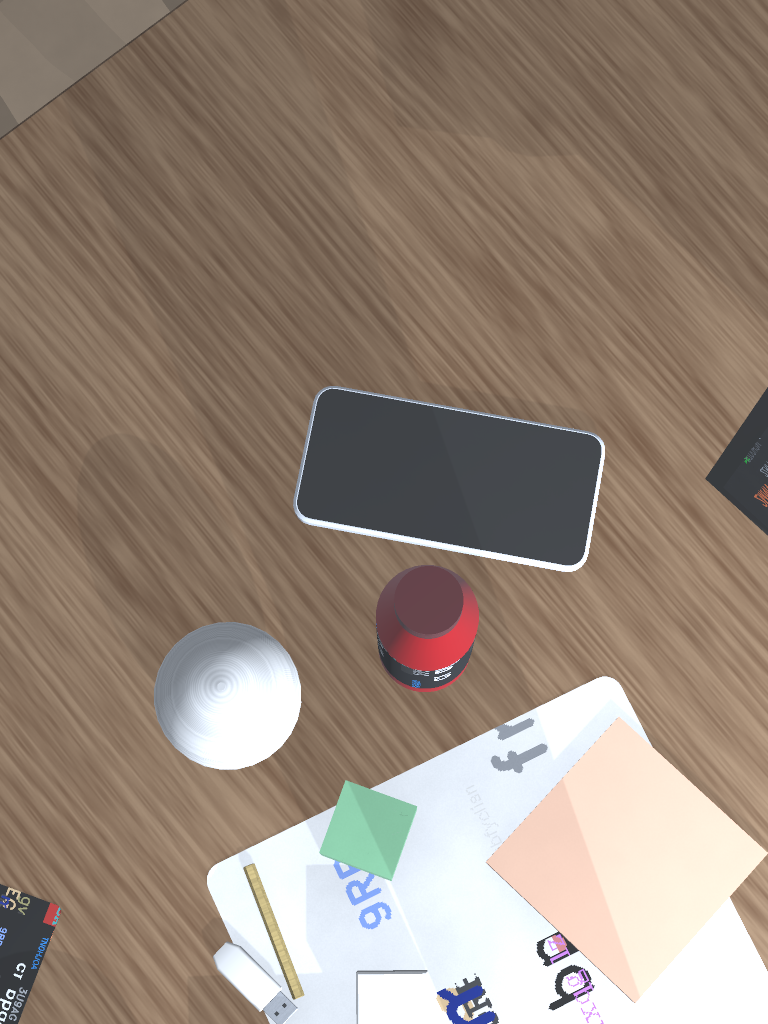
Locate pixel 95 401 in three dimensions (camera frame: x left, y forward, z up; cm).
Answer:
(14.9, 97.9, 5.7)

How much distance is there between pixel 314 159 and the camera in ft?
3.301

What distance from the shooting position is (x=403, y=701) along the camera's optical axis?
0.944 meters

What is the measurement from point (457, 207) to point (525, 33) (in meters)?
0.106

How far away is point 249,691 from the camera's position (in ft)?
2.879

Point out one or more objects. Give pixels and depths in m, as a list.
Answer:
- ball (227, 695): 0.875 m
- plug (253, 982): 0.906 m

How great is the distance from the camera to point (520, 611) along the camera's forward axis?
3.128ft

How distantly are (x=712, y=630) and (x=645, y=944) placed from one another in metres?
0.159

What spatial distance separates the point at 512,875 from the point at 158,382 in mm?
308

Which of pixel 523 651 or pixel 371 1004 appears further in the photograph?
pixel 523 651

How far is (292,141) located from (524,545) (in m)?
0.251

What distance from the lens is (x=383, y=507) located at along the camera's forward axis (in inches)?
37.68

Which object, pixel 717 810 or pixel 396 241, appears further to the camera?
pixel 396 241

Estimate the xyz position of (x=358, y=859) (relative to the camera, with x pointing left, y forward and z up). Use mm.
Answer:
(12, 891, -164)

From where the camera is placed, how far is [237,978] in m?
0.907

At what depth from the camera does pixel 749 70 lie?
1.015 m

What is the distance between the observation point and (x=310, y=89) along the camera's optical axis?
101.5 centimetres
